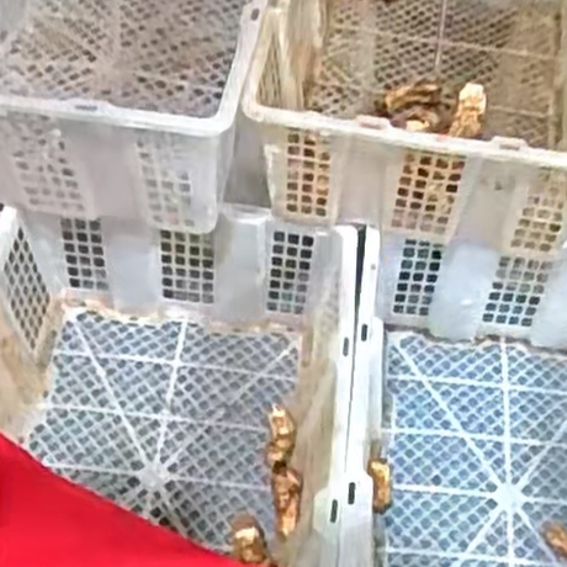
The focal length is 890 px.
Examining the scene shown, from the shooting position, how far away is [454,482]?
34.90 inches

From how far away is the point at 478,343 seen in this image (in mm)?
990

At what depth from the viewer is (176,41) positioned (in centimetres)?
104.1

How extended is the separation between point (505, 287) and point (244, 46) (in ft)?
1.242

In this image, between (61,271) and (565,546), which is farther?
(61,271)

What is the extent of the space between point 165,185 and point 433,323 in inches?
13.80

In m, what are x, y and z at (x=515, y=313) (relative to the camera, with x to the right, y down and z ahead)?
(0.255, 0.033, 0.965)

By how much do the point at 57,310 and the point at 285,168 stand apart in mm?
337

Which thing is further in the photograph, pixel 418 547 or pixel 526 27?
pixel 526 27

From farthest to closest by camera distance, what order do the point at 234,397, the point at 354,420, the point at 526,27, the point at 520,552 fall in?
the point at 526,27 > the point at 234,397 > the point at 520,552 > the point at 354,420

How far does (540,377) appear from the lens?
957 mm

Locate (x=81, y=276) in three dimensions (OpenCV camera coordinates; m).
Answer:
(-0.223, -0.007, 1.003)

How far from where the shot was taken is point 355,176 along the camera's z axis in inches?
32.76

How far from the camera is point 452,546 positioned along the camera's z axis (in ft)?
2.784

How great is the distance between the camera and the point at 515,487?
0.881 metres

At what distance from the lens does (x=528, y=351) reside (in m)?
0.977

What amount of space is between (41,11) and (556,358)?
0.730 m

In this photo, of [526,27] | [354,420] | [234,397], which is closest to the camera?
[354,420]

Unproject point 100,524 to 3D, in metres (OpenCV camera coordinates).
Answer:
(-0.064, 0.085, 0.315)

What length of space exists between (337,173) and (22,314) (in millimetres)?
349

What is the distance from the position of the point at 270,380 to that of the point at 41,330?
0.248 metres

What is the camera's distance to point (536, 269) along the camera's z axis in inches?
36.16
